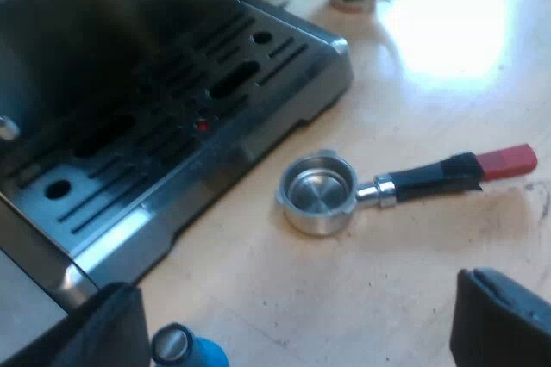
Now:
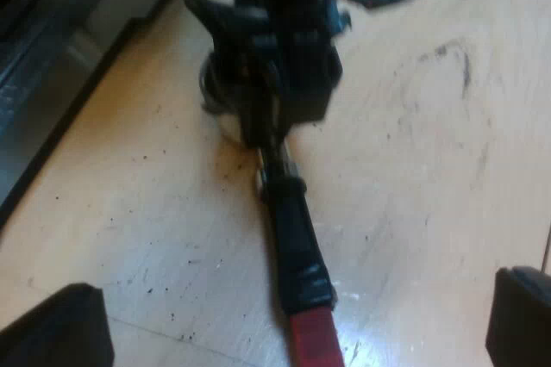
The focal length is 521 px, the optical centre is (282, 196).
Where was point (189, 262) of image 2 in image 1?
[297, 290]
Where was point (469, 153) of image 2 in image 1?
[534, 269]
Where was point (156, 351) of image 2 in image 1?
[259, 345]
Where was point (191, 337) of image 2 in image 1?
[285, 343]
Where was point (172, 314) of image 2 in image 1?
[275, 323]
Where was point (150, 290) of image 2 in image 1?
[264, 302]
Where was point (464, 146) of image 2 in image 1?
[531, 263]
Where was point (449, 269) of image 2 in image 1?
hidden
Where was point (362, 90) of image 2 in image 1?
[456, 202]
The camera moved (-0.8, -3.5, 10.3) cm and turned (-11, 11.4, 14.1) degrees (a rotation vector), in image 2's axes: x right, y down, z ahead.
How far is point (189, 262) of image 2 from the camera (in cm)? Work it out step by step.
Match in image 1: (297, 290)
Lens distortion: small
Corrected for the turn = (297, 290) rotated by (11, -11.4, -14.1) degrees = (204, 196)
Disparity in y = 196 − 262 = -66 px
Pixels from centre = 196 − 196 = 0 px
Depth = (focal length × move down − pixels from centre × move ahead) ÷ disparity = (521 × (-3.5) − 0 × 10.3) ÷ (-66) = (-1823.5 − 0) ÷ (-66) = -1823.5 ÷ (-66) = 27.6 cm
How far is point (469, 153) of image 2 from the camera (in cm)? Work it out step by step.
Match in image 1: (534, 269)
Lens distortion: small
Corrected for the turn = (534, 269) rotated by (11, -11.4, -14.1) degrees = (414, 121)
Disparity in x = 414 − 469 = -55 px
Pixels from centre = 414 − 282 = 132 px
Depth = (focal length × move right − pixels from centre × move ahead) ÷ disparity = (521 × (-0.8) − 132 × 10.3) ÷ (-55) = (-416.8 − 1359.6) ÷ (-55) = -1776.4 ÷ (-55) = 32.3 cm
